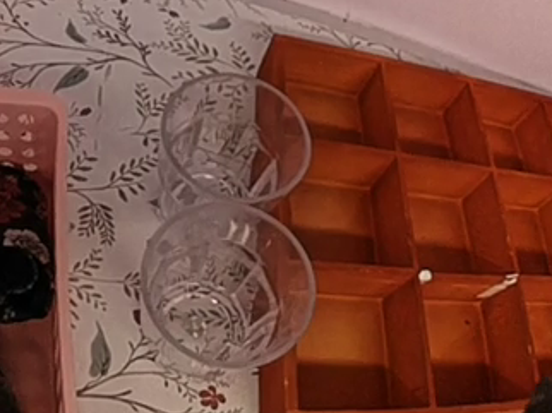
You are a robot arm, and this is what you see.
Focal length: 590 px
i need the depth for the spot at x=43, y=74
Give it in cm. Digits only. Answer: 39.5
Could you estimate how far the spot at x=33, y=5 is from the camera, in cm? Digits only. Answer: 42.1
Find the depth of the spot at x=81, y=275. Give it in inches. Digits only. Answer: 13.4
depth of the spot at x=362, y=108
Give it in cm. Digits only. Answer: 45.5
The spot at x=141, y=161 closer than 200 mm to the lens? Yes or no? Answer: no
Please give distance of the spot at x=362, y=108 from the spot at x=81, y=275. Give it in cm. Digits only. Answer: 24.9
